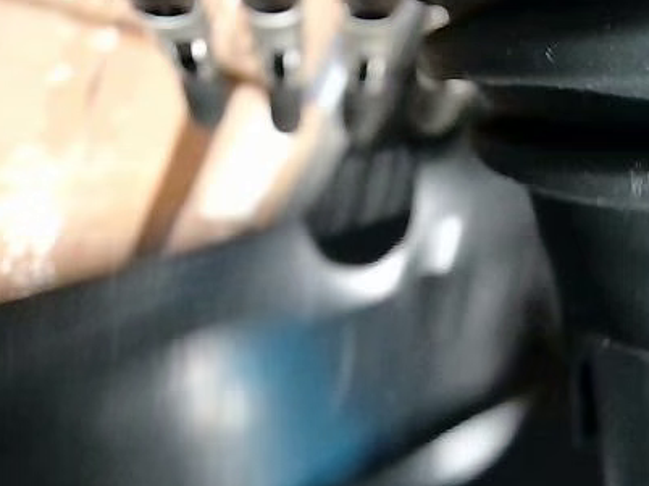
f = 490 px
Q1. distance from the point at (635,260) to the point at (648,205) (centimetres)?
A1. 1.2 cm

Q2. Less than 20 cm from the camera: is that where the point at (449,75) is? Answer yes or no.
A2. yes

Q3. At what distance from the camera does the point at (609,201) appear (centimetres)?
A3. 6.3 cm

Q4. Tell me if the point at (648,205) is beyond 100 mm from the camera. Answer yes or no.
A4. no

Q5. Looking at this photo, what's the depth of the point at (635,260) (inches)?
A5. 2.8 in

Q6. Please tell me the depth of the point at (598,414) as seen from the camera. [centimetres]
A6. 9.2 cm

